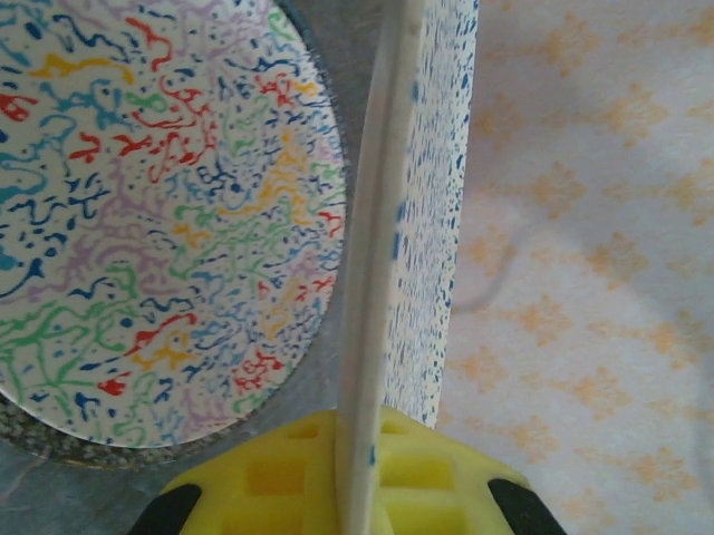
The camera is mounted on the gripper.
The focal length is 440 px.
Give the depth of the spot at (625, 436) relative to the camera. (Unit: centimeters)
45.8 cm
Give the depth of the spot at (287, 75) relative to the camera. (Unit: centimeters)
28.1 cm
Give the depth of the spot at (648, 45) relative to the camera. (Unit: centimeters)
40.3 cm
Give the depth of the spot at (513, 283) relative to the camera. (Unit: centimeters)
49.4 cm
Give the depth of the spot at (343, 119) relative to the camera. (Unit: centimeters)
37.7 cm
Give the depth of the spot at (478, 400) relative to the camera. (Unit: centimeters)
53.3 cm
